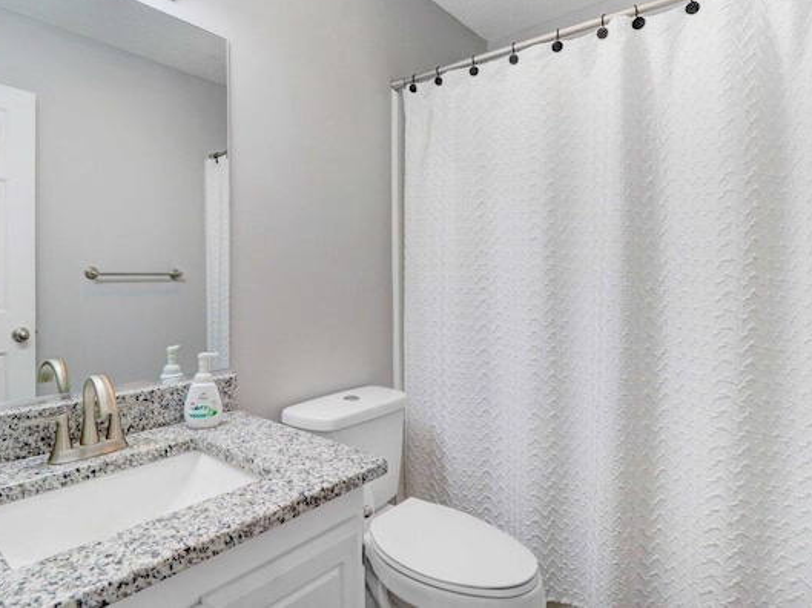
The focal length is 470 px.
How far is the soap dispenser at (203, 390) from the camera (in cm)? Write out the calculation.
Endpoints: (202, 351), (202, 428)
True span ≈ 18.9 cm
Span in pixels = 428 − 351 = 77 px
Depth = focal length × true span / span in pixels = 470 × 18.9 / 77 = 115.4 cm
